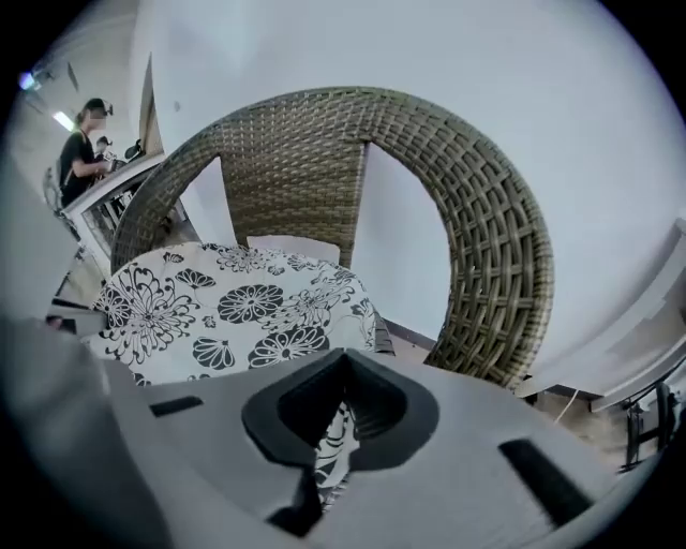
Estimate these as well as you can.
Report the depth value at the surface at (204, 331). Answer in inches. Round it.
about 7 in
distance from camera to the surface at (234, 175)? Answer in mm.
about 237 mm
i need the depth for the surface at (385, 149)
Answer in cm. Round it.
about 17 cm
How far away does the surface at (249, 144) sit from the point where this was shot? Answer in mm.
about 216 mm
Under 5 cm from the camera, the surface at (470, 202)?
no
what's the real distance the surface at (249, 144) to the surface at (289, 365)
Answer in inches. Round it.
about 13 in
